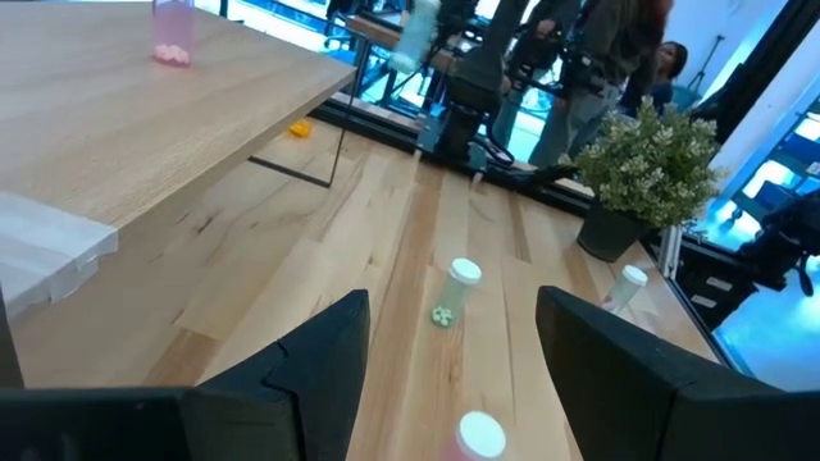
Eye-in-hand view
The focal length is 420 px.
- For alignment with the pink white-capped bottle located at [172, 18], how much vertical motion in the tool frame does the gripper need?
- In the tool frame, the pink white-capped bottle located at [172, 18]'s up/down displacement from the approach line is 0.095 metres up.
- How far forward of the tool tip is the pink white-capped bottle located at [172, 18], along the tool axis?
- Counting only the direction the gripper points, the pink white-capped bottle located at [172, 18] is ahead of the jaw tips by 0.190 metres.
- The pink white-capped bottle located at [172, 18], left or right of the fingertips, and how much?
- The off-center distance of the pink white-capped bottle located at [172, 18] from the gripper centerline is 0.162 metres left.
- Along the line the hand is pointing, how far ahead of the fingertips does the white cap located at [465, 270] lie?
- Depth-wise, along the approach, the white cap located at [465, 270] lies in front of the fingers by 0.224 metres.
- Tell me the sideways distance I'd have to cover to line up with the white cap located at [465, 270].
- Lining my fingers up with the white cap located at [465, 270] takes a sideways move of 0.032 metres right.
